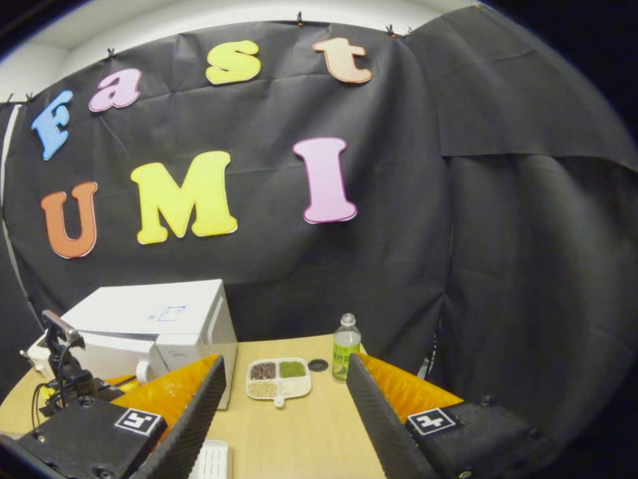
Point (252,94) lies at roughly seven hundred millimetres from the camera.
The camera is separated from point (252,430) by three hundred sixty-one millimetres.
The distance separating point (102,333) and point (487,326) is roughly one thousand one hundred fourteen millimetres.
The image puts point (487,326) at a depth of six hundred ninety-eight millimetres.
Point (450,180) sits eight hundred twenty-nine millimetres from the camera.
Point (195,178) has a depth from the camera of seven hundred twenty-two millimetres.
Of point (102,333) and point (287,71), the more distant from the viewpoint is point (287,71).
